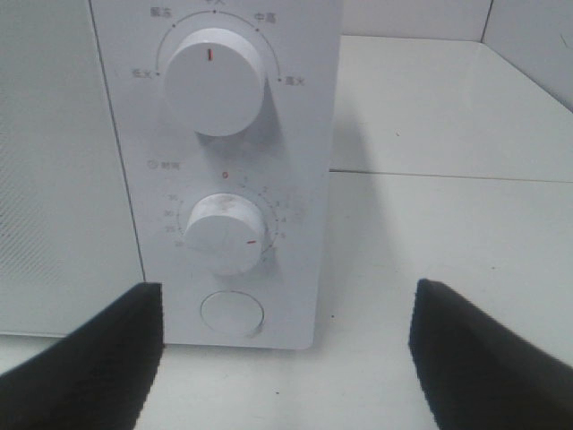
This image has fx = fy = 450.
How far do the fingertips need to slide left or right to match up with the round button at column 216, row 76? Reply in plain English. Maybe 24 mm left.
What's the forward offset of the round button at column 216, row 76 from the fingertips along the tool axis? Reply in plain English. The round button at column 216, row 76: 67 mm.
